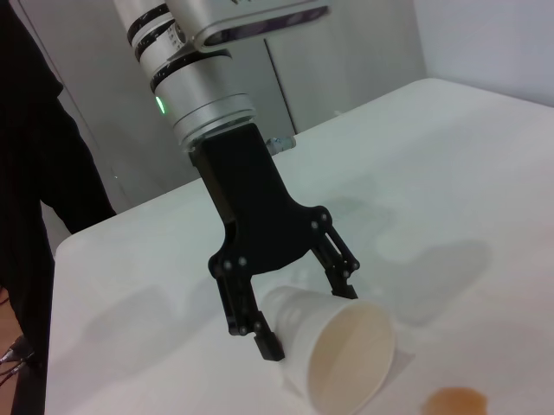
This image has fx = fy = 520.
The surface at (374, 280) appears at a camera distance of 454 millimetres.
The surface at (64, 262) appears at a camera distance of 653 millimetres.
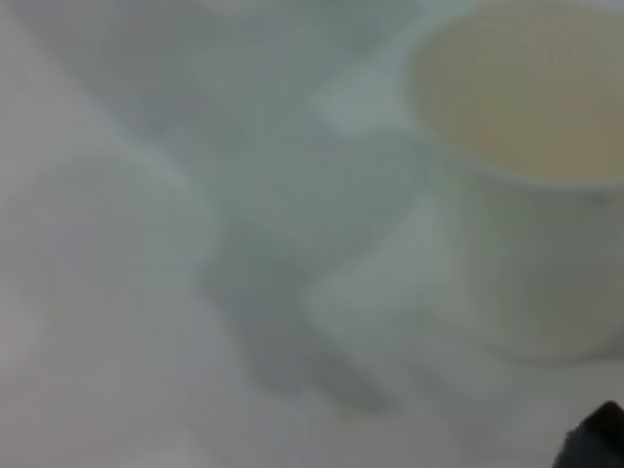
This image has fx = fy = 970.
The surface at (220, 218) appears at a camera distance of 341 millimetres.
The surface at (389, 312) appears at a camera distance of 307 millimetres.
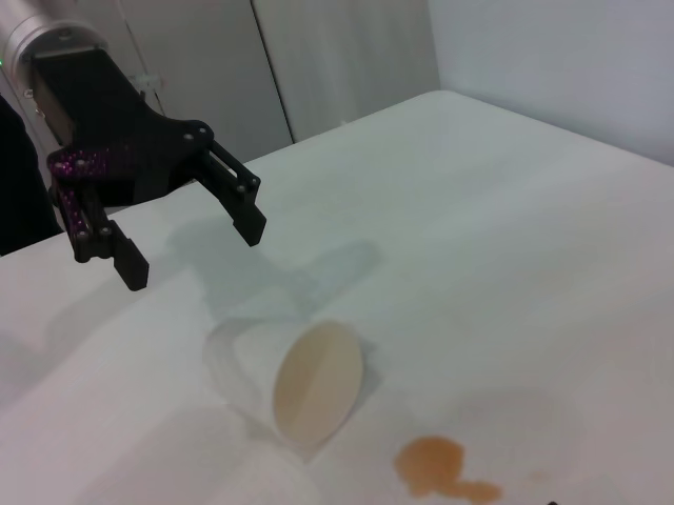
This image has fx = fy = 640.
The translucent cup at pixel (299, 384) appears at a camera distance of 433 millimetres.
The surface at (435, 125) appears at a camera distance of 764 millimetres.
